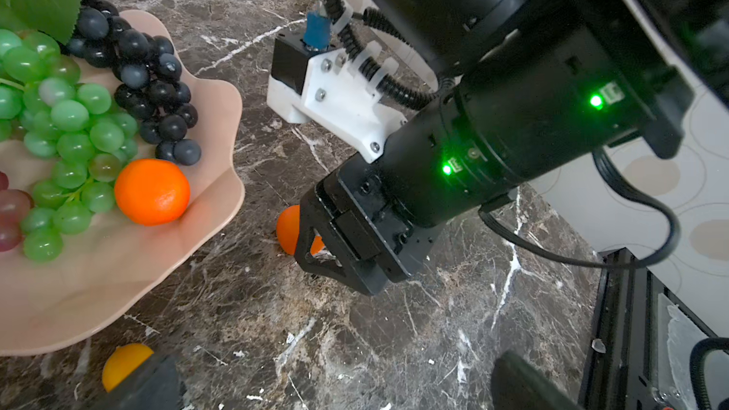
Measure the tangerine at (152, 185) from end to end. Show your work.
Physical size ≈ 4.1 cm
Edge pixels: (152, 158), (152, 225)
Apparent size = 225 - 158 = 67 px
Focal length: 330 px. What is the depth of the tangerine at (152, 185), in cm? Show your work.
Depth = focal length × physical size / apparent size = 330 × 4.1 / 67 = 20.2 cm
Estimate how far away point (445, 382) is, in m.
0.270
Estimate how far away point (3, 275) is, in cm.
18.2
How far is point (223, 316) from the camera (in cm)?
23.1
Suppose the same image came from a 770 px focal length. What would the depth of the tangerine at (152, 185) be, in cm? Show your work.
Depth = focal length × physical size / apparent size = 770 × 4.1 / 67 = 47.1 cm
